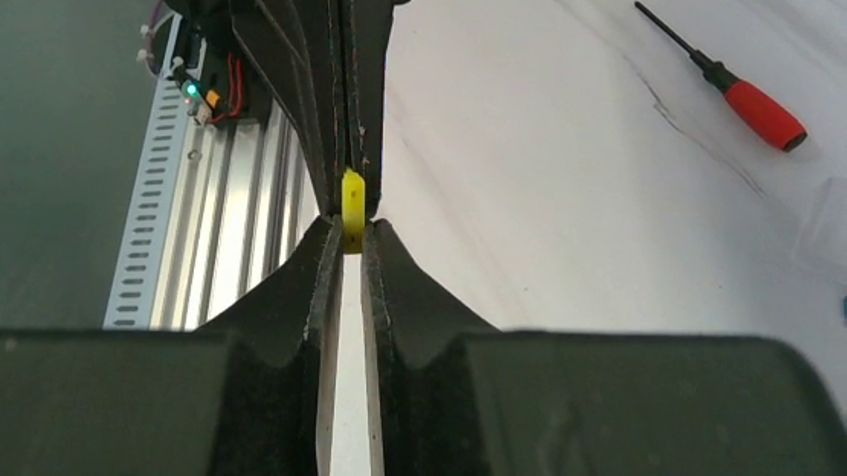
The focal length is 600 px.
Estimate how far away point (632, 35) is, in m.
0.48
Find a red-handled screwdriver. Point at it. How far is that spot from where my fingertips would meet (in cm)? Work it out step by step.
Where the fingertips would meet: at (340, 230), depth ~ 14.9 cm
Red-handled screwdriver: at (760, 112), depth ~ 41.2 cm
Forward = object depth - fingertip depth = 41.2 - 14.9 = 26.3 cm
Right of the fingertips ~ 28.2 cm
Down from the fingertips ~ -5.0 cm
Straight-line distance = sqrt(forward**2 + right**2 + down**2) = sqrt(26.3**2 + 28.2**2 + (-5.0)**2) = 38.9 cm
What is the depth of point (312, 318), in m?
0.08
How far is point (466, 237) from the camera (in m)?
0.44
